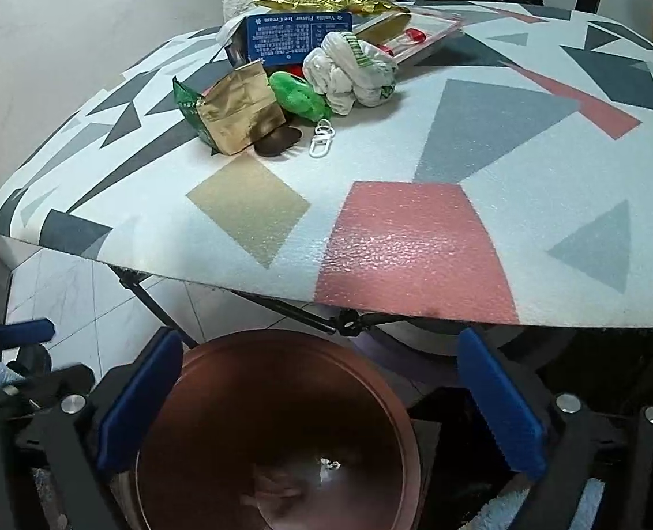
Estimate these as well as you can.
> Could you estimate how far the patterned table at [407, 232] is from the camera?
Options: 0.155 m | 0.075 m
0.155 m
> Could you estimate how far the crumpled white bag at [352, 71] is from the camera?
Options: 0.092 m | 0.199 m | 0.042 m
0.199 m
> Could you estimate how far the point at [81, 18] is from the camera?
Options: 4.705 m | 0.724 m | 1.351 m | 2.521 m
0.724 m
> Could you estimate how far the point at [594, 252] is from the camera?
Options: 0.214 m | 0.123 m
0.123 m
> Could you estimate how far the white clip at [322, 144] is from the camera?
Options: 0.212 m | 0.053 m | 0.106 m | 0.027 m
0.212 m
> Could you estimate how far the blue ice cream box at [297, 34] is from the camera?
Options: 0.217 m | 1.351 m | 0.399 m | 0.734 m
0.217 m
